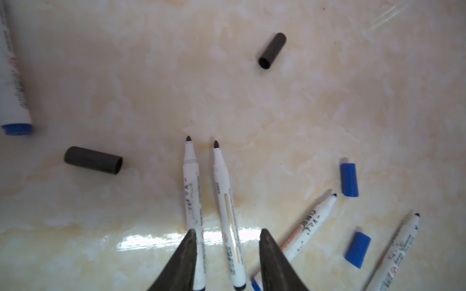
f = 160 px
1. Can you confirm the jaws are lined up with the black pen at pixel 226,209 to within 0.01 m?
no
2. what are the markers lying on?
a pale beige surface
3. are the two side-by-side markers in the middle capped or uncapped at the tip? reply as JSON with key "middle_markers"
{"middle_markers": "uncapped"}
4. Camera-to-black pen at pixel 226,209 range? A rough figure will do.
approx. 0.14 m
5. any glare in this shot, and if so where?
Yes, there's a bright streak of reflected light across the lower middle of the surface.
